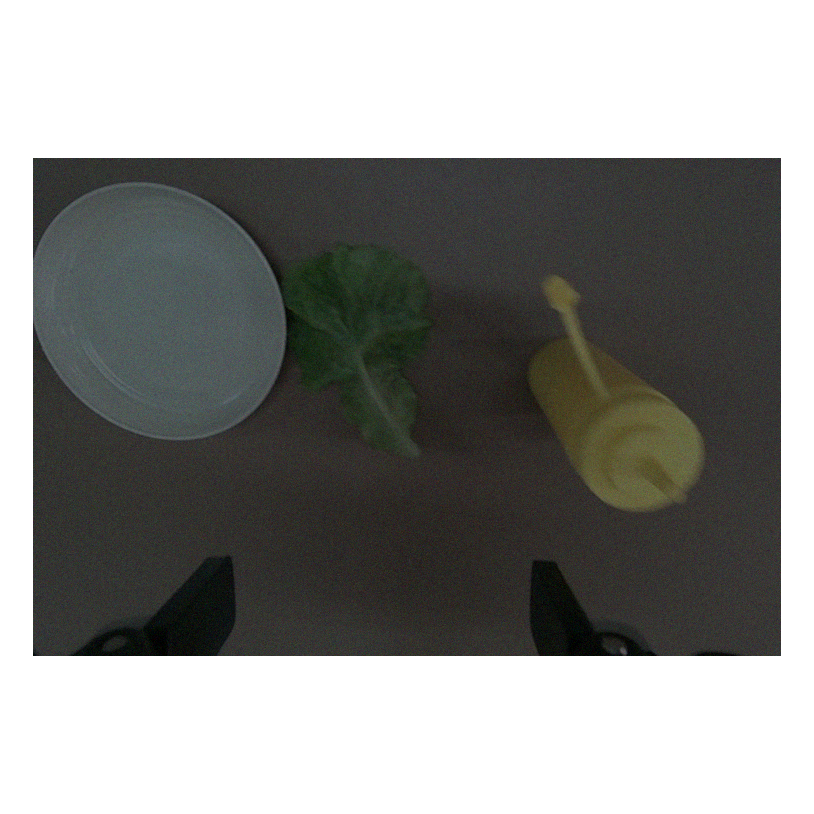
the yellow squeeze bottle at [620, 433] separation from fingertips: 14.6 centimeters
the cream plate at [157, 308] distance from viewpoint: 40.5 centimeters
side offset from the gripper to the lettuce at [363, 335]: left 3.1 centimeters
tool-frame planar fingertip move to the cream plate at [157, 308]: left 19.8 centimeters; up 9.5 centimeters
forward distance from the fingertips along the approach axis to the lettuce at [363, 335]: 23.9 centimeters
